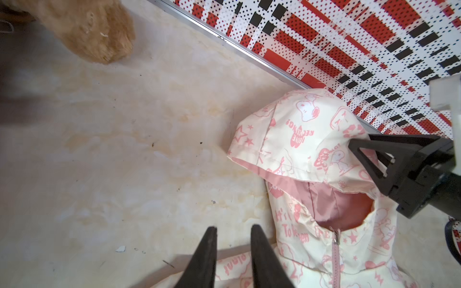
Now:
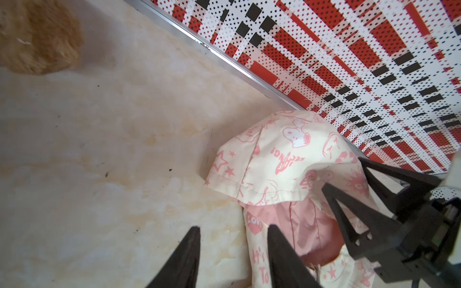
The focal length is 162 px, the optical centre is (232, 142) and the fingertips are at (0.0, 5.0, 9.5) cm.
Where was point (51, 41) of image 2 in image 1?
[117, 35]
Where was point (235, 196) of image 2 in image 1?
[255, 163]
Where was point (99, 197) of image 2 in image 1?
[149, 162]
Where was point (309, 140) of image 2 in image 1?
[318, 114]
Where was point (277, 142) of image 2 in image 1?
[291, 114]
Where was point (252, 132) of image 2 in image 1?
[268, 108]
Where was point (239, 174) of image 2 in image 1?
[258, 143]
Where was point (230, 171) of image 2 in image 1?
[249, 141]
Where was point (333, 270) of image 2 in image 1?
[354, 235]
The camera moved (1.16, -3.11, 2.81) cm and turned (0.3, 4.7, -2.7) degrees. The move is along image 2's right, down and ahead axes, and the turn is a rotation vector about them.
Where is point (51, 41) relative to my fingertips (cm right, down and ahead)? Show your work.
Match in image 1: (117, 35)
Lens distortion: small
Without the rotation = (117, 35) rotated by (-0.3, -4.7, 2.7) degrees = (102, 23)
Shift in x = 102 − 51 = 51 px
Pixels from centre = 102 − 232 = -130 px
Depth = (focal length × move right − pixels from centre × move ahead) / shift = (162 × 1.16 − (-130) × 2.81) / 51 = (187.92 − (-365.3)) / 51 = 553.22 / 51 = 10.8 cm
Right of the camera ≈ -12.1 cm
Down from the camera ≈ -6.3 cm
Offset = (right, down, depth) − fingertips = (-12.1, -6.3, 10.8) − (0.0, 5.0, 9.5) = (-12.1, -11.3, 1.3) cm
Between the fingers? no
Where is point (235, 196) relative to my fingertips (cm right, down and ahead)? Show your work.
Match in image 1: (255, 163)
Lens distortion: small
Without the rotation = (255, 163) rotated by (-0.3, -4.7, 2.7) degrees = (241, 164)
Shift in y = 164 − 196 = -32 px
Pixels from centre = 164 − 142 = 22 px
Depth = (focal length × move down − pixels from centre × move ahead) / shift = (162 × (-3.11) − 22 × 2.81) / (-32) = (-503.82 − 61.82) / (-32) = -565.64 / (-32) = 17.7 cm
Right of the camera ≈ 0.2 cm
Down from the camera ≈ 5.5 cm
Offset = (right, down, depth) − fingertips = (0.2, 5.5, 17.7) − (0.0, 5.0, 9.5) = (0.2, 0.5, 8.2) cm
Between the fingers? no
